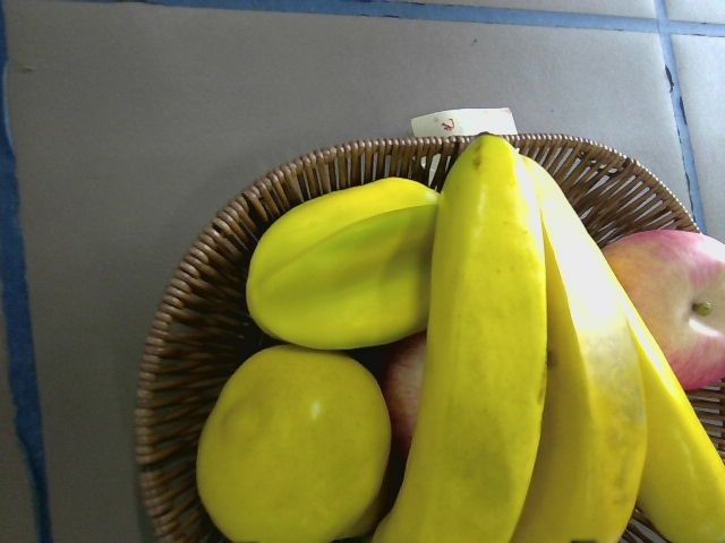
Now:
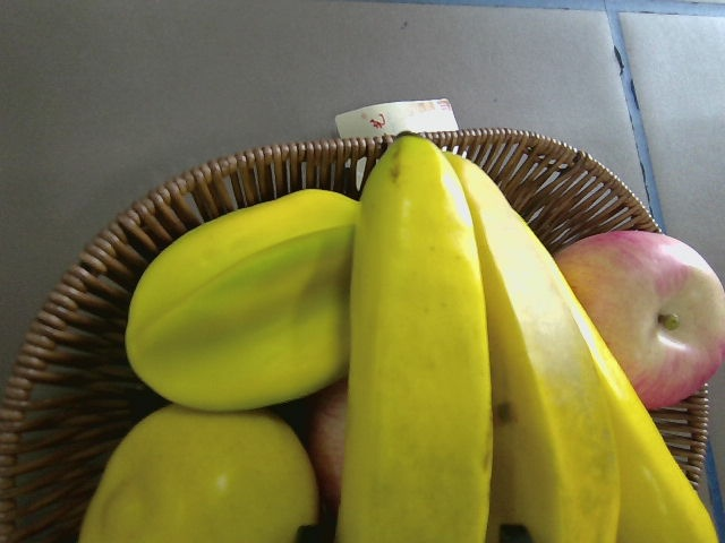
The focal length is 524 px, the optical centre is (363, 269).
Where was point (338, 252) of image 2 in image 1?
[421, 227]
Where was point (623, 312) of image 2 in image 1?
[661, 299]
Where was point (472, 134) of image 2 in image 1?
[533, 138]
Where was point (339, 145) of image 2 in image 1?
[419, 142]
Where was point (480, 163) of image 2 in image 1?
[539, 163]
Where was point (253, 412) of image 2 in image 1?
[344, 353]
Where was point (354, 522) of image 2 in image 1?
[432, 431]
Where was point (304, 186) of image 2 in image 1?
[386, 175]
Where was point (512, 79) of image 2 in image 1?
[568, 92]
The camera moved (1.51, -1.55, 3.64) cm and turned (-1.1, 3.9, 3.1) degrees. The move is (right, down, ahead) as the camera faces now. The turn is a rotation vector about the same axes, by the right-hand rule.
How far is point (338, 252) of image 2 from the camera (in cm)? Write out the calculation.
Match in image 1: (421, 227)
Lens distortion: small
Without the rotation = (421, 227) rotated by (1.1, -3.9, -3.1) degrees = (383, 215)
Disparity in x = 383 - 338 = 45 px
Pixels from centre = 383 - 363 = 20 px
Depth = (focal length * move right - pixels from centre * move ahead) / disparity = (524 * 1.51 - 20 * 3.64) / 45 = (791.24 - 72.8) / 45 = 718.44 / 45 = 16.0 cm
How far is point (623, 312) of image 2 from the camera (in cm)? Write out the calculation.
Match in image 1: (661, 299)
Lens distortion: small
Without the rotation = (661, 299) rotated by (1.1, -3.9, -3.1) degrees = (616, 273)
Disparity in y = 273 - 312 = -39 px
Pixels from centre = 273 - 269 = 4 px
Depth = (focal length * move down - pixels from centre * move ahead) / disparity = (524 * (-1.55) - 4 * 3.64) / (-39) = (-812.2 - 14.56) / (-39) = -826.76 / (-39) = 21.2 cm
